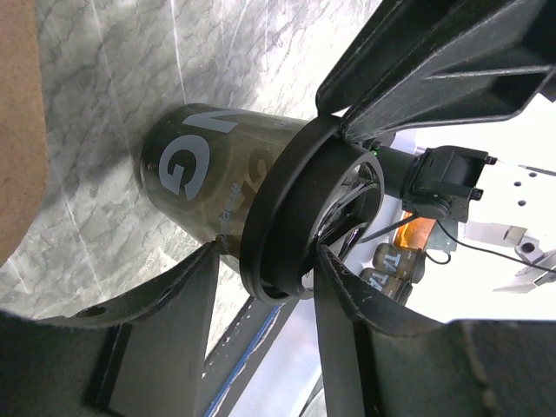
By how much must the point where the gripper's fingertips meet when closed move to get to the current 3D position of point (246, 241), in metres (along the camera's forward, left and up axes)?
(-0.026, 0.005, 0.006)

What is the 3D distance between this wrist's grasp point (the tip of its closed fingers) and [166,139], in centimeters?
7.3

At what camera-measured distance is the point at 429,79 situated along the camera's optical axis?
11.9 cm

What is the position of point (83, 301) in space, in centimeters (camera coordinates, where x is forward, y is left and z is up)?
(18.1, 10.4, -4.8)

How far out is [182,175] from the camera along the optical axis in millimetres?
152

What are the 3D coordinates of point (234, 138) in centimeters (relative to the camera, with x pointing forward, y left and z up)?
(14.1, 1.8, 3.0)

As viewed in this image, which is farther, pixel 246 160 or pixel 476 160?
pixel 476 160

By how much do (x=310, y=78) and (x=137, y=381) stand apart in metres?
0.273

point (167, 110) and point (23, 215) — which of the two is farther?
point (167, 110)

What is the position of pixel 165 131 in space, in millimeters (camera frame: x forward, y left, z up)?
(169, 56, 39)

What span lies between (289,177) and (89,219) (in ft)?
0.359

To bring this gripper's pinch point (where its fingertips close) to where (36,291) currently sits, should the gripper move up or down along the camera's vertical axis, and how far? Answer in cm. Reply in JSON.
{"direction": "down", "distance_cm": 2.0}

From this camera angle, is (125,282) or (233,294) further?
(233,294)

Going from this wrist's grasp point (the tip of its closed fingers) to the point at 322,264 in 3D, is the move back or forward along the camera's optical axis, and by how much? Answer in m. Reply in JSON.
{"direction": "back", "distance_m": 0.032}

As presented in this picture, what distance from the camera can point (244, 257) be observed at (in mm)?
125

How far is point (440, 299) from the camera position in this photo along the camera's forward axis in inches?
34.31

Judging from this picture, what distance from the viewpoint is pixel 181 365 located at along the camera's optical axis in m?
0.094

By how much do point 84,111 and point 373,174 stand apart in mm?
128

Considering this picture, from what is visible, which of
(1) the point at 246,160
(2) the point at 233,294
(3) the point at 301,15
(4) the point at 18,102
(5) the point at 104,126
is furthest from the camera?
(2) the point at 233,294

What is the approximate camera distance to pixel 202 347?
0.121m

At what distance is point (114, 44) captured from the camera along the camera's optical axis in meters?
0.146

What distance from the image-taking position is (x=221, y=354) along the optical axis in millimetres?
339

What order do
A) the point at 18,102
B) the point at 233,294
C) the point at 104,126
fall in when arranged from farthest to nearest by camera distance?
the point at 233,294 → the point at 104,126 → the point at 18,102

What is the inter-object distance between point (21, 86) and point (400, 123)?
12.3 cm

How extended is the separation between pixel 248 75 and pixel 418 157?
29.3cm

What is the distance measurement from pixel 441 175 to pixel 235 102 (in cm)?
28.2

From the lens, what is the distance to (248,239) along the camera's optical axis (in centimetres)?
12.3
